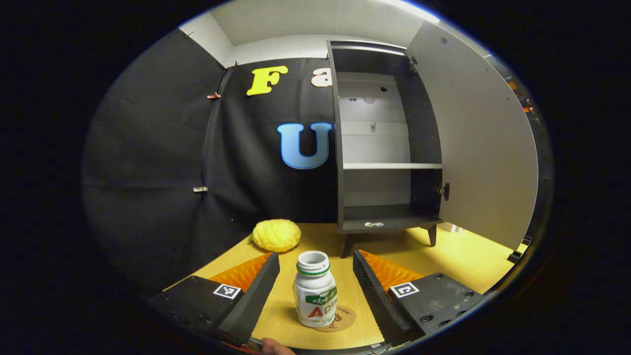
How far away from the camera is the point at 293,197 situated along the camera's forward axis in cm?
88.2

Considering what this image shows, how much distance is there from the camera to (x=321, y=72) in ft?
2.89

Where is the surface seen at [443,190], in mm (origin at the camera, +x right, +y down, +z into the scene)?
(414, 38, 381)

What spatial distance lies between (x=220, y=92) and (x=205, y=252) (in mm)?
1293

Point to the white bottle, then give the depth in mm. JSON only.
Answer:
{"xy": [316, 290], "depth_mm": 159}

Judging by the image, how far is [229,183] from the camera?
34.51 inches

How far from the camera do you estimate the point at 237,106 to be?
0.87 m

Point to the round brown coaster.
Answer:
(341, 319)

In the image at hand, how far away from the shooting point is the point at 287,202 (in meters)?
0.89

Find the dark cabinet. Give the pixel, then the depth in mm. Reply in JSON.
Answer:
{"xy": [390, 148], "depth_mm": 662}

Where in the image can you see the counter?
(459, 256)

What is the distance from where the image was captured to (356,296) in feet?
0.87

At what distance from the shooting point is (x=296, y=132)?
0.87 meters

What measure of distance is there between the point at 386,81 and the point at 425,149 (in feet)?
1.62

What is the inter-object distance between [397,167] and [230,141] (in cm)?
92.7

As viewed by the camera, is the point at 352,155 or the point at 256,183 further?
the point at 256,183

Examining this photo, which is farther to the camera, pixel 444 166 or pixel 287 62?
pixel 287 62

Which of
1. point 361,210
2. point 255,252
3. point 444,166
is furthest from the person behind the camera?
point 361,210

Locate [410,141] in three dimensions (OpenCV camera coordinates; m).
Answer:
(0.449, -0.204, 0.620)

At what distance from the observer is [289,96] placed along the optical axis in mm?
873

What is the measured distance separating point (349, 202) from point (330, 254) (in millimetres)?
281
